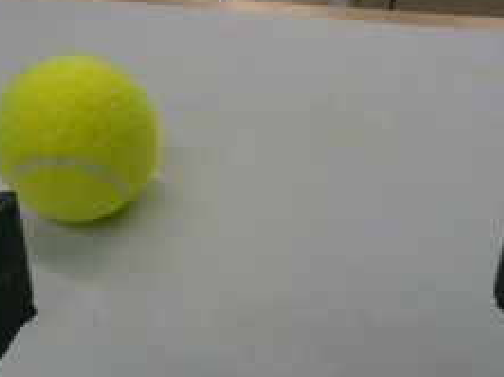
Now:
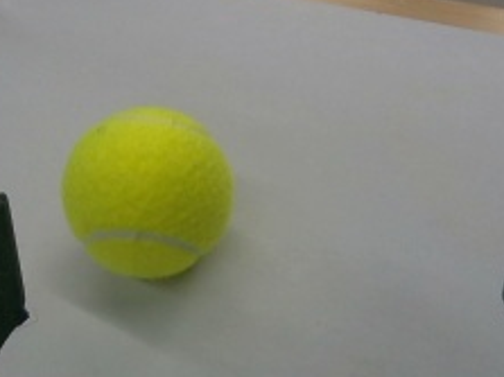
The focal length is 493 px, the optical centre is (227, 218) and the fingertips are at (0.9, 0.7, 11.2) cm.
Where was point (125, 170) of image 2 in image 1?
[42, 98]
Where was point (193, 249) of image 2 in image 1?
[115, 180]
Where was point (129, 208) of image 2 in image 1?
[47, 133]
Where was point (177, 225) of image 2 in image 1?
[95, 149]
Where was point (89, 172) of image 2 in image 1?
[9, 106]
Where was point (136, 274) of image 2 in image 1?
[65, 216]
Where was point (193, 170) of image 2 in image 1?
[110, 99]
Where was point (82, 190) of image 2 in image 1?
[3, 123]
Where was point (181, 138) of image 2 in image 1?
[99, 73]
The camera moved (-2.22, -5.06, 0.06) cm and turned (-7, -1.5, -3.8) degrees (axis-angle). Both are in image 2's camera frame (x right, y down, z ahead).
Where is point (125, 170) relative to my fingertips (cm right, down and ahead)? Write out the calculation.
Same point in image 1: (42, 98)
Lens distortion: small
Corrected for the turn = (42, 98) rotated by (7, 1.5, 3.8) degrees = (60, 21)
Shift in y = 21 − 170 = -149 px
Pixels from centre = 21 − 218 = -197 px
Depth = (focal length × move down − pixels from centre × move ahead) ÷ shift = (493 × (-5.06) − (-197) × 0.06) ÷ (-149) = (-2494.58 − (-11.82)) ÷ (-149) = -2482.76 ÷ (-149) = 16.7 cm
Right of the camera = (x − centre x) × depth ÷ focal length = (125 − 227) × 16.7 ÷ 493 = -3.5 cm
Down from the camera = (y − centre y) × depth ÷ focal length = (170 − 218) × 16.7 ÷ 493 = -1.6 cm
From the fingertips = (right, down, depth) − fingertips = (-3.5, -1.6, 16.7) − (0.9, 0.7, 11.2) = (-4.4, -2.3, 5.5) cm
Between the fingers? no
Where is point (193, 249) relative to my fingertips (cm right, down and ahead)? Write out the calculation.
Same point in image 1: (115, 180)
Lens distortion: small
Corrected for the turn = (115, 180) rotated by (7, 1.5, 3.8) degrees = (131, 112)
Shift in y = 112 − 249 = -137 px
Pixels from centre = 112 − 218 = -106 px
Depth = (focal length × move down − pixels from centre × move ahead) ÷ shift = (493 × (-5.06) − (-106) × 0.06) ÷ (-137) = (-2494.58 − (-6.36)) ÷ (-137) = -2488.22 ÷ (-137) = 18.2 cm
Right of the camera = (x − centre x) × depth ÷ focal length = (193 − 227) × 18.2 ÷ 493 = -1.3 cm
Down from the camera = (y − centre y) × depth ÷ focal length = (249 − 218) × 18.2 ÷ 493 = 1.1 cm
From the fingertips = (right, down, depth) − fingertips = (-1.3, 1.1, 18.2) − (0.9, 0.7, 11.2) = (-2.2, 0.4, 7.0) cm
Between the fingers? no
